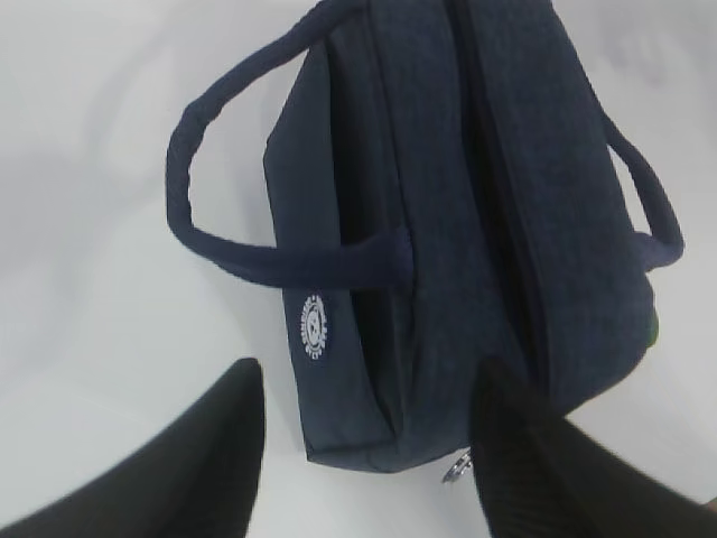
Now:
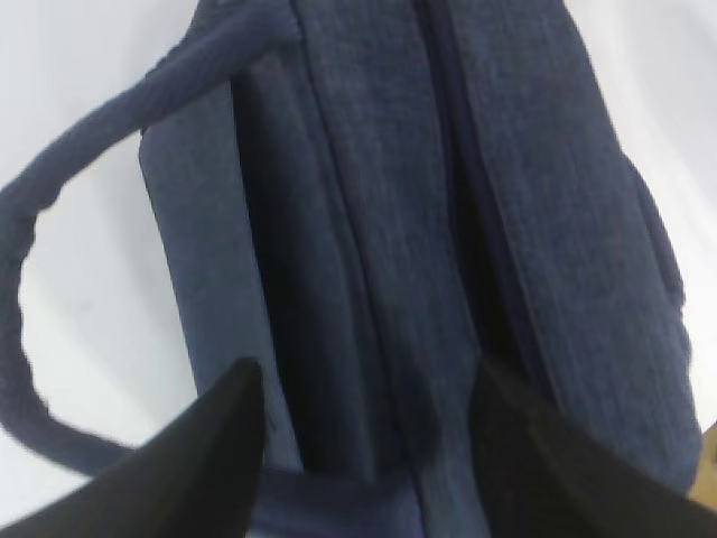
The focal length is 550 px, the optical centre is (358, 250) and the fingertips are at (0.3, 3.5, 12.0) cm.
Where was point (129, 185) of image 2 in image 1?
[255, 192]
